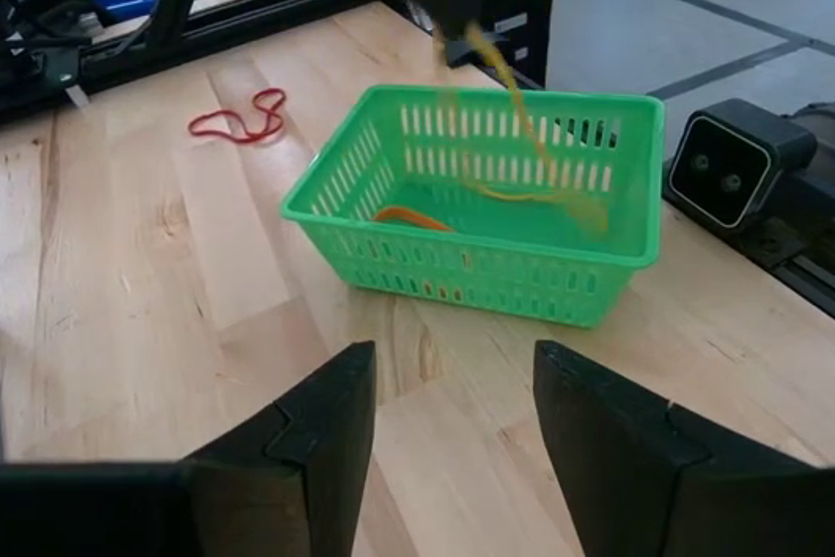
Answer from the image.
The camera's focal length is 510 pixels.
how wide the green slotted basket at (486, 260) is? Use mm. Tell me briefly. The width across the green slotted basket at (486, 260) works out to 153 millimetres.
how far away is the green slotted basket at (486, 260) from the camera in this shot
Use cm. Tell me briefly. The distance between the lens and the green slotted basket at (486, 260) is 20.1 centimetres.
